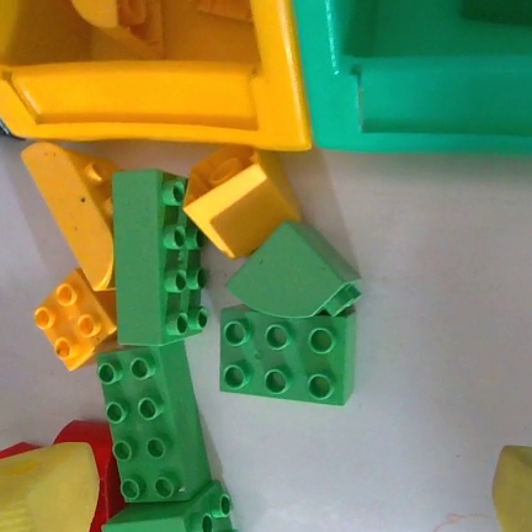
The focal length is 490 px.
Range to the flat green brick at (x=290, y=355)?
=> About 6.8in
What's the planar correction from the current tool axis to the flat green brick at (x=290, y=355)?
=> Left 0.1in, down 0.9in
